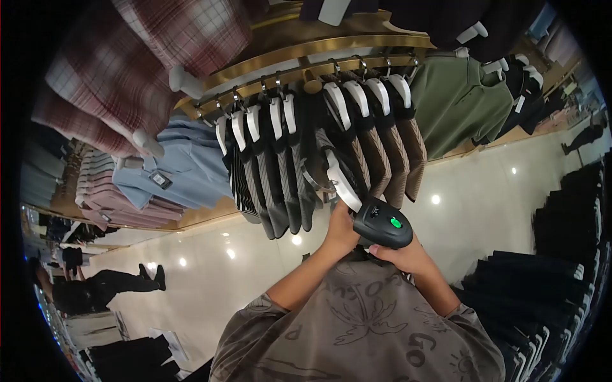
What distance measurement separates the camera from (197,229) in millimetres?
1487

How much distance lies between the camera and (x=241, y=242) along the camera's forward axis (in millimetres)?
1592

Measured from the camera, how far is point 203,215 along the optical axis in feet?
4.75

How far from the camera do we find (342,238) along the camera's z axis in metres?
0.34

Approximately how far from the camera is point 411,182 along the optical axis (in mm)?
622

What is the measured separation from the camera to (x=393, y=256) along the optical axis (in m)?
0.29

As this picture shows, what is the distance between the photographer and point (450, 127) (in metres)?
0.68

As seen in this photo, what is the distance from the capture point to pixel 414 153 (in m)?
0.55

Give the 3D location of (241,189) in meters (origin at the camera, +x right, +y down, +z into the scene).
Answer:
(-0.233, -0.024, 0.539)

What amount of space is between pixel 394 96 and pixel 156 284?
2.64 m

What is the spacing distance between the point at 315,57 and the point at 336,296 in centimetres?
77.8

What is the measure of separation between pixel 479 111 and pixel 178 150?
1.05 m

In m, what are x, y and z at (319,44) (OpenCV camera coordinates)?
(-0.002, -0.269, 0.265)

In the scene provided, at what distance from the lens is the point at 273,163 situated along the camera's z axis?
0.51 meters

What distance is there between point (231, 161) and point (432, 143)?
0.91 meters

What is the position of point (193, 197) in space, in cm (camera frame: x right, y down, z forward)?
(-65.9, -0.1, 85.1)
